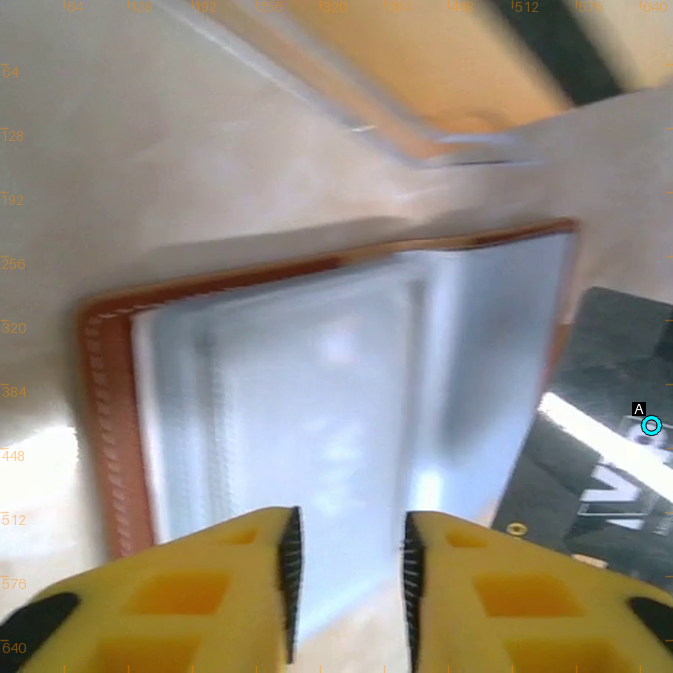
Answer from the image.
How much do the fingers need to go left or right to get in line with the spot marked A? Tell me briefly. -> About 6.9 centimeters right, I think.
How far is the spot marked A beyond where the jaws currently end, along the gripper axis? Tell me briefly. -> Still 4.0 centimeters.
